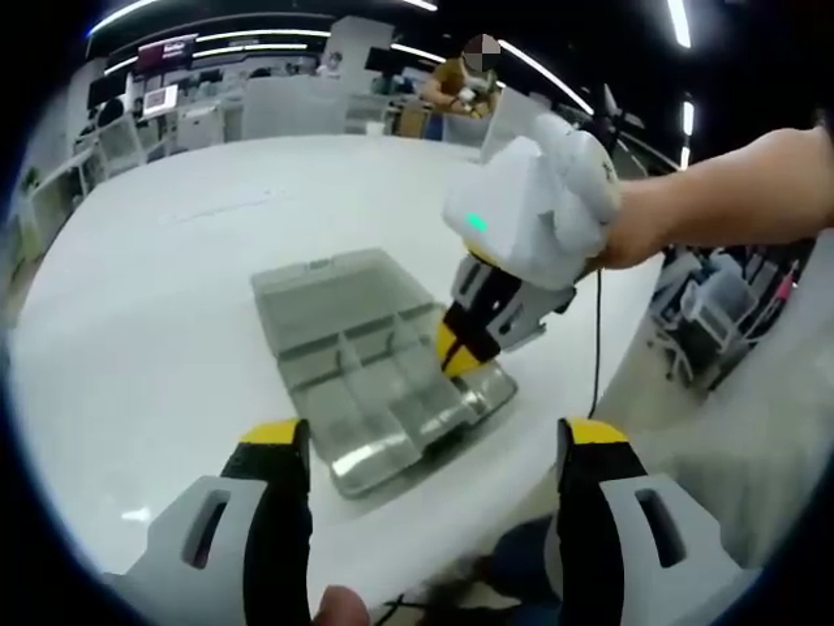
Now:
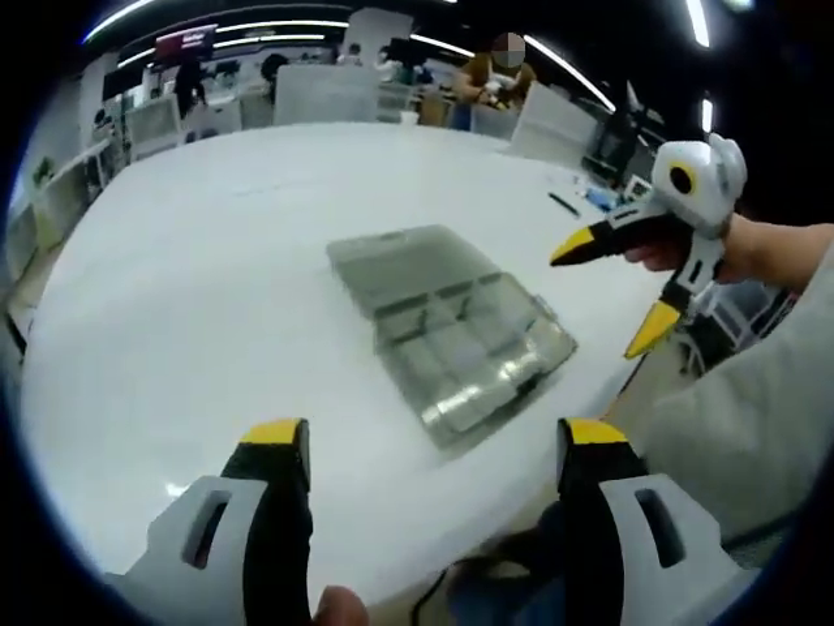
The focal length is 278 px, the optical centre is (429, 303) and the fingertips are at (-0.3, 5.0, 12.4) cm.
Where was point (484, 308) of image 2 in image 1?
[407, 346]
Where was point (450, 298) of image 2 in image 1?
[368, 335]
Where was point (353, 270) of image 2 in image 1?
[275, 303]
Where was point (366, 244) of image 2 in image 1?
[293, 273]
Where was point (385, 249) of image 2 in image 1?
[313, 278]
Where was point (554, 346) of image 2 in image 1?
[491, 387]
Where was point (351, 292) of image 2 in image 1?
[267, 329]
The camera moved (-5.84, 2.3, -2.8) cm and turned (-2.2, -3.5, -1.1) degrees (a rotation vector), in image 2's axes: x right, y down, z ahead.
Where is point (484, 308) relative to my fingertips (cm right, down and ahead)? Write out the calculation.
In image 1: (407, 346)
Lens distortion: small
Without the rotation = (407, 346) rotated by (2.2, 3.5, 1.1) degrees = (423, 335)
Shift in x = 423 - 484 = -61 px
Pixels from centre = 423 - 429 = -6 px
Depth = (focal length * move right - pixels from centre * move ahead) / shift = (278 * (-5.84) - (-6) * (-2.8)) / (-61) = (-1623.52 - 16.8) / (-61) = -1640.32 / (-61) = 26.9 cm
Right of the camera = (x - centre x) * depth / focal length = (484 - 429) * 26.9 / 278 = 5.3 cm
Down from the camera = (y - centre y) * depth / focal length = (308 - 303) * 26.9 / 278 = 0.5 cm
Offset = (right, down, depth) - fingertips = (5.3, 0.5, 26.9) - (-0.3, 5.0, 12.4) = (5.6, -4.5, 14.5) cm
Between the fingers? no
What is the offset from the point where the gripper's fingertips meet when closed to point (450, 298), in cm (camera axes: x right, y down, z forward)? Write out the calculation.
In image 1: (368, 335)
Lens distortion: small
Without the rotation = (368, 335) rotated by (2.2, 3.5, 1.1) degrees = (385, 323)
Shift in x = 385 - 450 = -65 px
Pixels from centre = 385 - 429 = -44 px
Depth = (focal length * move right - pixels from centre * move ahead) / shift = (278 * (-5.84) - (-44) * (-2.8)) / (-65) = (-1623.52 - 123.2) / (-65) = -1746.72 / (-65) = 26.9 cm
Right of the camera = (x - centre x) * depth / focal length = (450 - 429) * 26.9 / 278 = 2.0 cm
Down from the camera = (y - centre y) * depth / focal length = (298 - 303) * 26.9 / 278 = -0.5 cm
Offset = (right, down, depth) - fingertips = (2.0, -0.5, 26.9) - (-0.3, 5.0, 12.4) = (2.3, -5.5, 14.5) cm
Between the fingers? no
